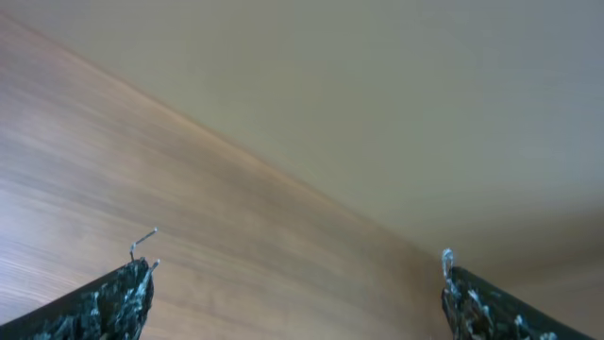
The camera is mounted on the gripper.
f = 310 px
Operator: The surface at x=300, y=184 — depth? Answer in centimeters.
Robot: 63.2 cm
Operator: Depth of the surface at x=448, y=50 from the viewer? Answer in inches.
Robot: 16.3 in
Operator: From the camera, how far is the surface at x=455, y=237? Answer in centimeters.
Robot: 72.3 cm
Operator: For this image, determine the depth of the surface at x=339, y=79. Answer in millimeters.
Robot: 463 mm
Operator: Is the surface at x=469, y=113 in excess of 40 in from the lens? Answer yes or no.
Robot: no
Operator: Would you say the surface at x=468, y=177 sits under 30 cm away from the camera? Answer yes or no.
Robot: no
